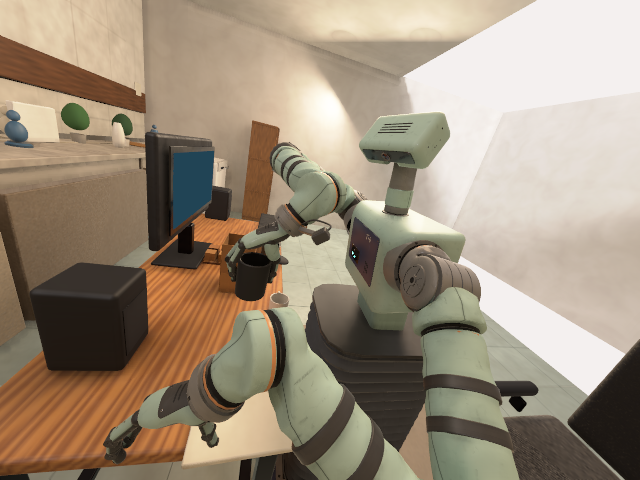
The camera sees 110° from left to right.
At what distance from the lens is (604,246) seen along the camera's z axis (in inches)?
115.76

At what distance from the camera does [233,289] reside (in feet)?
2.981

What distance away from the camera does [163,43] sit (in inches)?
130.35

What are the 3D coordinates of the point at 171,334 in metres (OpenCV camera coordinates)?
(-0.441, 0.281, 0.676)

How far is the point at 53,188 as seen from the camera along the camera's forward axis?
1.341 meters

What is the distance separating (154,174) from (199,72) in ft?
12.900

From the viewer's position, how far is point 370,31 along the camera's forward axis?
2.892 m

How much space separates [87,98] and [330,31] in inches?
119.21

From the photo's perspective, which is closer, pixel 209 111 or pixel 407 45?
pixel 407 45

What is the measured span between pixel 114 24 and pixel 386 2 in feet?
10.172

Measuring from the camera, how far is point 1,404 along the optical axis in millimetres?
444

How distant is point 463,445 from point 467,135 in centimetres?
569.8

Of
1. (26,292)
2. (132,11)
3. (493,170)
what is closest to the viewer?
(26,292)

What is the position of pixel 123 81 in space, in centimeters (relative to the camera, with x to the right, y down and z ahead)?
(-254.0, -204.9, 293.9)

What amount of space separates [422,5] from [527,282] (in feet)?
13.499

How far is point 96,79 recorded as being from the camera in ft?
8.225

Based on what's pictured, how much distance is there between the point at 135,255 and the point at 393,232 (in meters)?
2.720

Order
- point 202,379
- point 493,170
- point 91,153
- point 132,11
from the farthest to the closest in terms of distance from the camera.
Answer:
1. point 493,170
2. point 132,11
3. point 91,153
4. point 202,379

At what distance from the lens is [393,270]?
1.463ft

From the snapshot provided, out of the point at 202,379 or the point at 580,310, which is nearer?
the point at 202,379

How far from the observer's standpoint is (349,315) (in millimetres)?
686

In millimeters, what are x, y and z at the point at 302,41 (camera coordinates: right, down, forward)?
(-275, -3119, 3572)

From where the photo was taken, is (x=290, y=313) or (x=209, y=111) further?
(x=209, y=111)
